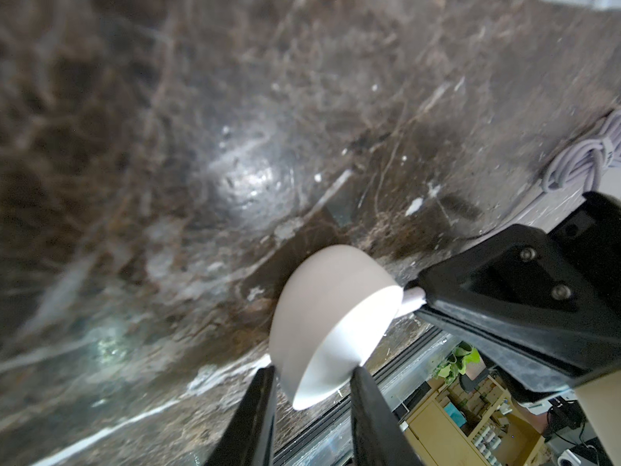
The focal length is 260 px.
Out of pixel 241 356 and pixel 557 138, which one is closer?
pixel 241 356

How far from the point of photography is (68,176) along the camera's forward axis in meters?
0.040

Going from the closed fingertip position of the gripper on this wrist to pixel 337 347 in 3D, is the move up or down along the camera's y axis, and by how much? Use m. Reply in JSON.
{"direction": "up", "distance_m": 0.019}

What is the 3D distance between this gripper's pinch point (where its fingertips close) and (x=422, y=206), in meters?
0.082

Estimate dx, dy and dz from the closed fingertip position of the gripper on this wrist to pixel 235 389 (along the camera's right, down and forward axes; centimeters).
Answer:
(-3.2, 1.2, 1.5)

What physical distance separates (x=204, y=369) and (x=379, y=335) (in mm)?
61

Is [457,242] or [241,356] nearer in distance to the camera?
[241,356]

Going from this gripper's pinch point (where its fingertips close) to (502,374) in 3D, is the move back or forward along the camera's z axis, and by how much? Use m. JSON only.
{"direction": "forward", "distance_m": 0.055}

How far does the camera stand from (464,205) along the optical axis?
0.146 m

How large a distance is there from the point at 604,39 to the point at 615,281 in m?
0.111

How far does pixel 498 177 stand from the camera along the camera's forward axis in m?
0.153

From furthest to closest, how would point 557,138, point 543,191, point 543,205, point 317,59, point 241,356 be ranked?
point 543,205 → point 543,191 → point 557,138 → point 241,356 → point 317,59

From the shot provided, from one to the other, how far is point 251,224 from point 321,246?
0.099 ft

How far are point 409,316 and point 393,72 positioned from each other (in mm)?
196

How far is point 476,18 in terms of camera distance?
71 millimetres

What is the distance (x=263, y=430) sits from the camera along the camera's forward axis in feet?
0.235

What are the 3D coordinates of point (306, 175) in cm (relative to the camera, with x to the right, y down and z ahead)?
(-0.1, -1.4, 6.7)

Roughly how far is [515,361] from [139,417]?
0.152 m

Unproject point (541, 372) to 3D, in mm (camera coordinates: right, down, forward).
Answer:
(105, 59, 118)

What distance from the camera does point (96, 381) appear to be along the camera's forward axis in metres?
0.065

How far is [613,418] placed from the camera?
11.5 centimetres

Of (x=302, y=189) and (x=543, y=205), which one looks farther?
(x=543, y=205)

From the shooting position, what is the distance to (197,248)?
0.060 metres

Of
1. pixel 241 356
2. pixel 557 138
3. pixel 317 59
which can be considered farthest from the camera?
pixel 557 138

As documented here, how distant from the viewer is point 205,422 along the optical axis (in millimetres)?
113

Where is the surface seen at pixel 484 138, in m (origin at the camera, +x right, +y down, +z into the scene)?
(0.076, -0.039, 0.114)
